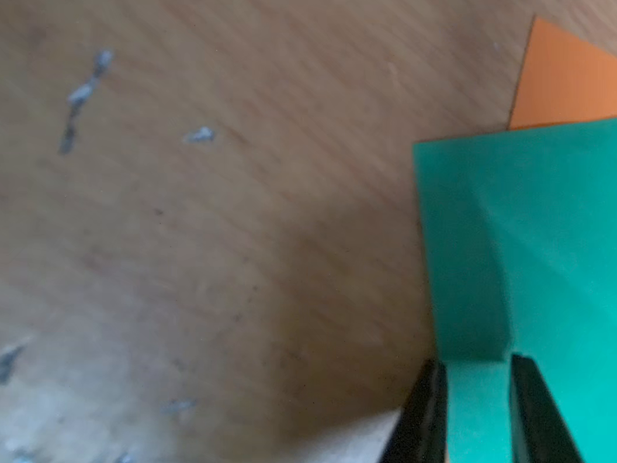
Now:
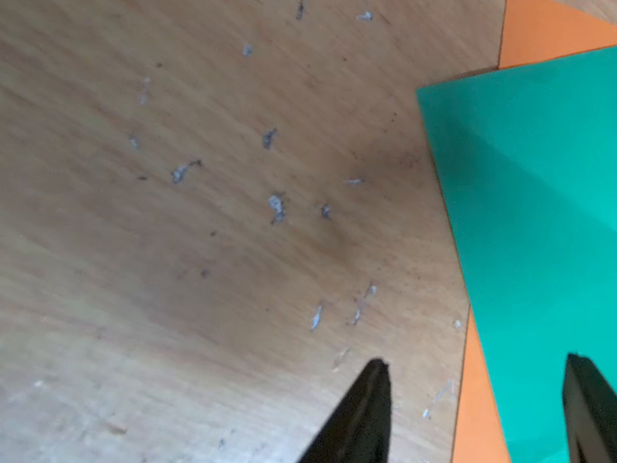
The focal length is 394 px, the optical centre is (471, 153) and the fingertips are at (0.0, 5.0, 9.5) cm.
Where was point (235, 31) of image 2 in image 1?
out of view
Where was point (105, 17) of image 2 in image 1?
out of view
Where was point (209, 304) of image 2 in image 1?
out of view
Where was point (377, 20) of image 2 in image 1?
[223, 139]
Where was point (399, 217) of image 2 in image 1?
[263, 447]
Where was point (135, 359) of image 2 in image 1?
out of view
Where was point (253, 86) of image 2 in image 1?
out of view
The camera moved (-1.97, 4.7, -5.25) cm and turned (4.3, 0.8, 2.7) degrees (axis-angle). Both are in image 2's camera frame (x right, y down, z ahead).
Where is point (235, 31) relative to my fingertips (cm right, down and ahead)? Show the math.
In image 1: out of view, so can't triangulate
Depth ≈ 11.4 cm
Right of the camera ≈ -6.9 cm
Down from the camera ≈ -3.3 cm
From the fingertips = (right, down, depth) - fingertips = (-6.9, -3.3, 11.4) - (0.0, 5.0, 9.5) = (-6.9, -8.3, 1.9) cm
Would the fingertips close on that exact spot? no
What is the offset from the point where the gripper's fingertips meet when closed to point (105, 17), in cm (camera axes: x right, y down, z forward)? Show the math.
In image 1: out of view, so can't triangulate
Depth ≈ 10.1 cm
Right of the camera ≈ -9.4 cm
Down from the camera ≈ -3.3 cm
From the fingertips = (right, down, depth) - fingertips = (-9.4, -3.3, 10.1) - (0.0, 5.0, 9.5) = (-9.4, -8.3, 0.6) cm
Would the fingertips close on that exact spot? no
